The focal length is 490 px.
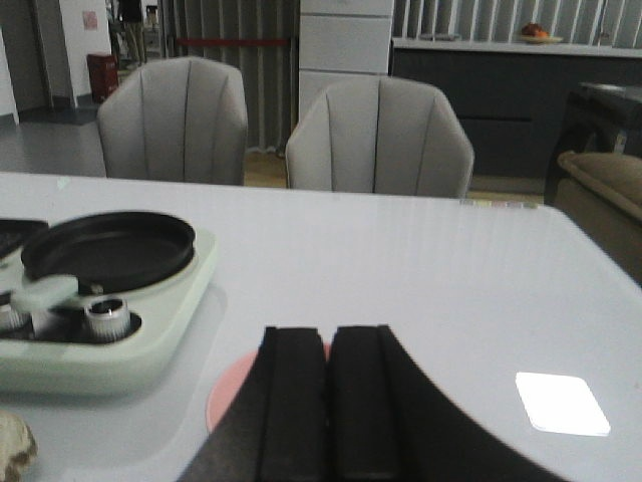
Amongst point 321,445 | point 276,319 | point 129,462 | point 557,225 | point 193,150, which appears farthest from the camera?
point 193,150

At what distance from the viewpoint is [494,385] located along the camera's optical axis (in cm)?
45.2

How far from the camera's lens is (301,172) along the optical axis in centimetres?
127.9

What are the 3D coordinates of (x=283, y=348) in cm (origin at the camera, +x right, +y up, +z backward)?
(-0.7, -2.5, -10.5)

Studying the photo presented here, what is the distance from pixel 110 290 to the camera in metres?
0.456

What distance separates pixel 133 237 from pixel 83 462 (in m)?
0.276

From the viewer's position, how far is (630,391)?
450 mm

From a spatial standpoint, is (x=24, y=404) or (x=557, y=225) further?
(x=557, y=225)

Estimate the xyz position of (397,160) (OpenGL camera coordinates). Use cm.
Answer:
(21.6, 18.7, -133.9)

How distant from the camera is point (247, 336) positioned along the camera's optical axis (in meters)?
0.508

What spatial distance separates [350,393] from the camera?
9.1cm

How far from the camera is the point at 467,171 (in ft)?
4.016

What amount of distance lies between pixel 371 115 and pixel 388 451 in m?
1.324

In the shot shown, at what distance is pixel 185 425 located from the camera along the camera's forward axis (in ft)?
1.305

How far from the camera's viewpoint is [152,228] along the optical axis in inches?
23.13

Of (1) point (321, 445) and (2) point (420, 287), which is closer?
(1) point (321, 445)

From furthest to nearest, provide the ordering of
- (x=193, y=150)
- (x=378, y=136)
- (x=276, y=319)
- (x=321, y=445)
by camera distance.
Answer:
(x=193, y=150), (x=378, y=136), (x=276, y=319), (x=321, y=445)

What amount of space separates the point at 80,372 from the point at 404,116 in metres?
1.108

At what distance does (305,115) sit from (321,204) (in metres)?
0.498

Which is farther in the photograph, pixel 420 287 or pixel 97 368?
pixel 420 287

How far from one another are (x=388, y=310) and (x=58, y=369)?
333 mm

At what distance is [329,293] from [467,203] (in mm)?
432

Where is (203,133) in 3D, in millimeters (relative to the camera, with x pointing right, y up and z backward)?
(-378, 316, -1626)
